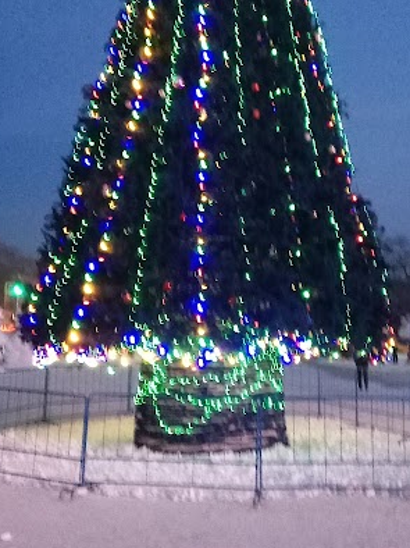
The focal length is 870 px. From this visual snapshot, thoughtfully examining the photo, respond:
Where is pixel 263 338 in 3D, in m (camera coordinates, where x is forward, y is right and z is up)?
(11.25, 0.75, -0.82)

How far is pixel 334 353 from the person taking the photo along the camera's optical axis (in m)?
12.0

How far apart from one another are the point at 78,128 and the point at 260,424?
16.6 ft

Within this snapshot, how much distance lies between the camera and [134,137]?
11.9 m

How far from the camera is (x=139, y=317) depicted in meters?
11.2

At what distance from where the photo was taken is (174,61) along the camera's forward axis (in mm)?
11518

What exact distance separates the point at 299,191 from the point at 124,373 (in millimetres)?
22599

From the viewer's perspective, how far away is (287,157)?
11.7 meters

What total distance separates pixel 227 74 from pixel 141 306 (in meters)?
3.24

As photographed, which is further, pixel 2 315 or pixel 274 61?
pixel 2 315

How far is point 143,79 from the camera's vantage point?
11911mm

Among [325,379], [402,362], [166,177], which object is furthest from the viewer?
[402,362]

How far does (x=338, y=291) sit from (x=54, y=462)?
4308 millimetres

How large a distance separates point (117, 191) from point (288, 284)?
8.60 feet

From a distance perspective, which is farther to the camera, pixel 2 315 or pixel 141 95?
pixel 2 315

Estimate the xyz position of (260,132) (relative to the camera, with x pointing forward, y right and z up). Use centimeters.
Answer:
(1158, 74, 189)

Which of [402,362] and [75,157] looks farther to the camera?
[402,362]

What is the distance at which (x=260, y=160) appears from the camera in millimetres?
11424

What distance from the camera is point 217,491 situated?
388 inches

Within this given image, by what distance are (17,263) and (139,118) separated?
64575mm

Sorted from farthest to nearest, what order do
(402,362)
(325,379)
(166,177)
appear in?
1. (402,362)
2. (325,379)
3. (166,177)

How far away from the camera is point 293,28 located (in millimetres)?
12527

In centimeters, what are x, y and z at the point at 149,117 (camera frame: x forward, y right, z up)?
(1180, -76, 213)
